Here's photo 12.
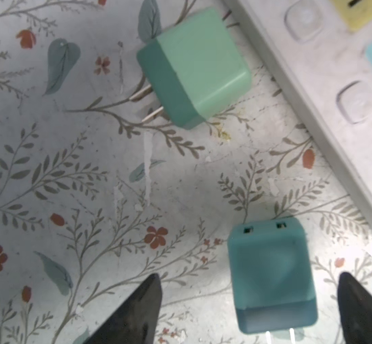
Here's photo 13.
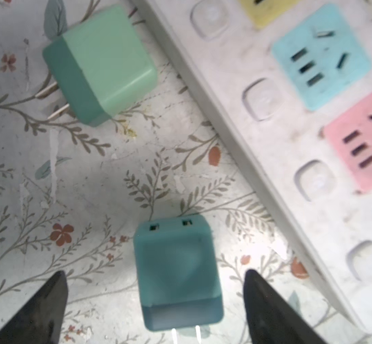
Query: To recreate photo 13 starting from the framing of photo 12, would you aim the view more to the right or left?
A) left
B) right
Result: B)
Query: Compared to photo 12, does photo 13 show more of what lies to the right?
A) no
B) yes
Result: B)
